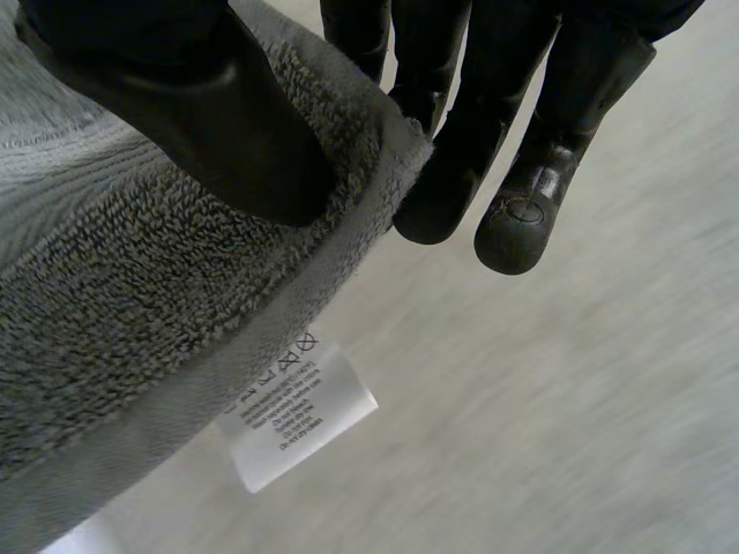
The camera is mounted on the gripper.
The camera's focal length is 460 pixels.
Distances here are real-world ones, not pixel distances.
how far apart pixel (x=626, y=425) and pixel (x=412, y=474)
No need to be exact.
26 centimetres
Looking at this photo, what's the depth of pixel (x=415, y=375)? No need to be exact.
55 centimetres
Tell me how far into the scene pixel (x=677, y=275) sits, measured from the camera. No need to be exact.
56 centimetres
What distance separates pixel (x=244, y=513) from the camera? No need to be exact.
54 centimetres
